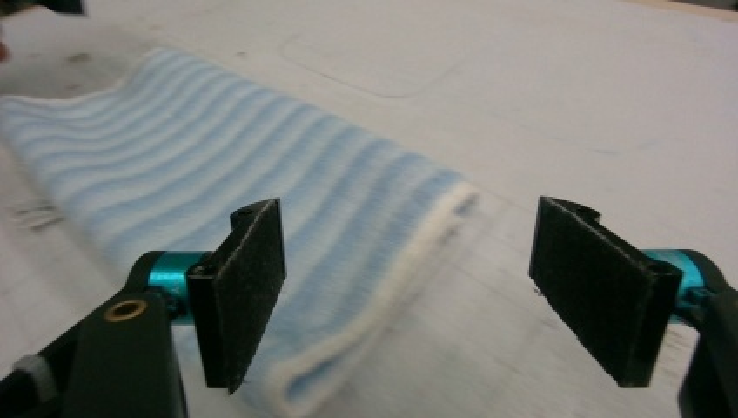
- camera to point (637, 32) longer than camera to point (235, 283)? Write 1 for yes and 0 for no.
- 1
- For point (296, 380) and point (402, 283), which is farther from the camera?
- point (402, 283)
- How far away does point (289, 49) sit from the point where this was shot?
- 31.5 centimetres
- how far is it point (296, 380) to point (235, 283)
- 7.7 centimetres
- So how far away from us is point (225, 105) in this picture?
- 23.1 centimetres
